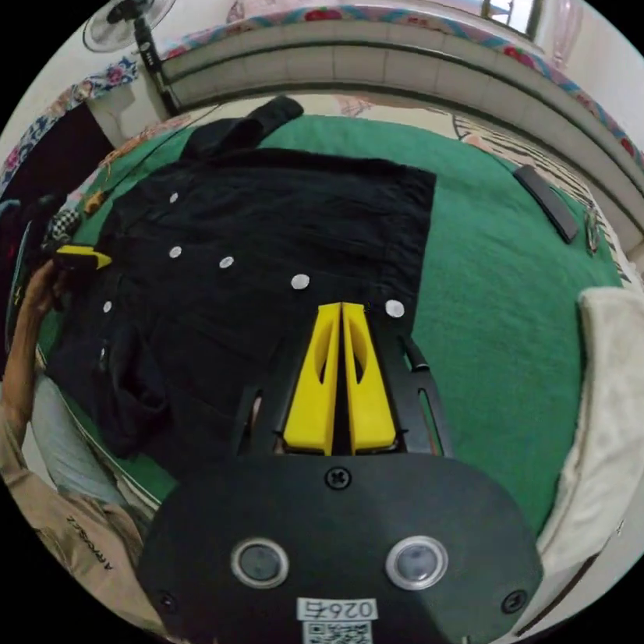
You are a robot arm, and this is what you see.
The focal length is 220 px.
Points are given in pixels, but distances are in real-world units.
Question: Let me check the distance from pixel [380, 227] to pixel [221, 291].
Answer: roughly 8 inches

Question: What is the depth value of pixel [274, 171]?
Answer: roughly 12 inches

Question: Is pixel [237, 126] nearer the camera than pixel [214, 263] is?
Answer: no

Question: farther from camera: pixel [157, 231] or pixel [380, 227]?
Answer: pixel [157, 231]

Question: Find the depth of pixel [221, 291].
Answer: roughly 9 inches

